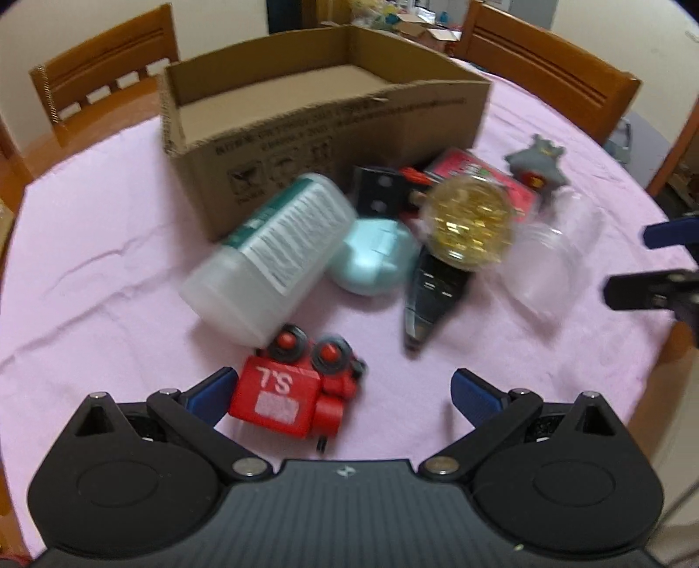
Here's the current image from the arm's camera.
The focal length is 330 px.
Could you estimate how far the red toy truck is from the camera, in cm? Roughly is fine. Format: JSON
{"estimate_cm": 13}

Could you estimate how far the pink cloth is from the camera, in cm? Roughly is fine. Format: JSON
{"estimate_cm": 21}

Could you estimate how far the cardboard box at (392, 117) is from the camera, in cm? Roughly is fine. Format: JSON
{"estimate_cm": 20}

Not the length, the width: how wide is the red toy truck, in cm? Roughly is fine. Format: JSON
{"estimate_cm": 5}

